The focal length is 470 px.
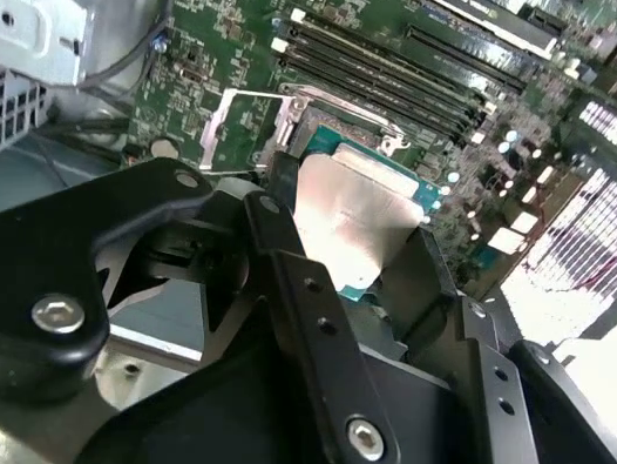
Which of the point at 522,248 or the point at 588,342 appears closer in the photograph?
the point at 588,342

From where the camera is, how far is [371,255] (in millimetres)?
155

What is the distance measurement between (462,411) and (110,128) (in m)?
0.347

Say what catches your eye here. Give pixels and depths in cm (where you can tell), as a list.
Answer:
- chip [351,217]: 14.7 cm
- motherboard [234,95]

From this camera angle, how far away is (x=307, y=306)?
3.17 inches

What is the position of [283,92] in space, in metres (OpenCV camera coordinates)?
(-0.017, -0.097, 0.326)

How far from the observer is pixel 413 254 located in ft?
0.474

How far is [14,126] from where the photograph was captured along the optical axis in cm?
31.5

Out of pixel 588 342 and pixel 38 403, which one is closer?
pixel 38 403

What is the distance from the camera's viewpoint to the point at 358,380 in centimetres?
7.0

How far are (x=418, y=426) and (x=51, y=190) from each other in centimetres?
33.1

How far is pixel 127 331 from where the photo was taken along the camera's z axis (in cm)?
25.1

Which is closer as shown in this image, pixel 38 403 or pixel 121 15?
pixel 38 403

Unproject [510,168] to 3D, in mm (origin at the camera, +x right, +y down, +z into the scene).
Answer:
(152, -48, 348)

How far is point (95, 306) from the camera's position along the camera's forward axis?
6.7 centimetres

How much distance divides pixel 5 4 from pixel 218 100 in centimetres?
13.5

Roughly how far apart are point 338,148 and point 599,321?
0.202 meters

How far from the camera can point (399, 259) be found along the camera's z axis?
0.152 m
